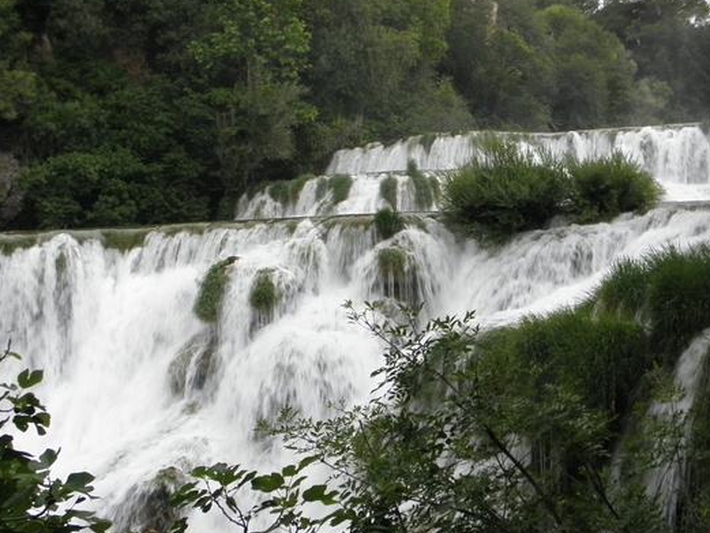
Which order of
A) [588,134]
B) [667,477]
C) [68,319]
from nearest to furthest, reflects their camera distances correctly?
[667,477] → [68,319] → [588,134]

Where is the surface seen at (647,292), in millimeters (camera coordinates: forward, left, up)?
(7101, -2549, -225)

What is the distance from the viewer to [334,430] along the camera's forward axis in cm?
312

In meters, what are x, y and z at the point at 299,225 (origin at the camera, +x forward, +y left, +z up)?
(13.17, 0.87, 0.64)

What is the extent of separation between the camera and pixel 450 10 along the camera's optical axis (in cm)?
3457

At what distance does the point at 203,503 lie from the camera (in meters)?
2.17

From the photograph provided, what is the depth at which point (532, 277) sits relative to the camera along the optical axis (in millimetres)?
10809

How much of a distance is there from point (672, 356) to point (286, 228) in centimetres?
764

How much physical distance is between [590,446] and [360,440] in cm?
81

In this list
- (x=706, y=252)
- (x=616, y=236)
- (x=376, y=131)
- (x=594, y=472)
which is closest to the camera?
(x=594, y=472)

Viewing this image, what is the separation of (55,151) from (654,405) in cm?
1964

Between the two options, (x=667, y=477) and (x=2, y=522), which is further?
(x=667, y=477)

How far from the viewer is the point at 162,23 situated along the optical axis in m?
25.6

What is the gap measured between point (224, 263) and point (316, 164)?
40.1 feet

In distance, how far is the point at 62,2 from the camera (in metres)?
24.1

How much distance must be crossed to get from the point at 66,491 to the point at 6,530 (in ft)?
0.52

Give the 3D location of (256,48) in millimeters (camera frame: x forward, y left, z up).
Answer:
(23778, 2751, 6150)

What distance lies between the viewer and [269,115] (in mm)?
22302

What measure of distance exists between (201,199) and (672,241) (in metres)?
15.5

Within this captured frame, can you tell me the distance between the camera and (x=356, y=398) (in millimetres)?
9557

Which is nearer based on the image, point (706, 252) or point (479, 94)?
point (706, 252)

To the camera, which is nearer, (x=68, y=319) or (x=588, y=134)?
(x=68, y=319)

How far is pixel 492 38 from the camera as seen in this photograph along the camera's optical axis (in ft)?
115
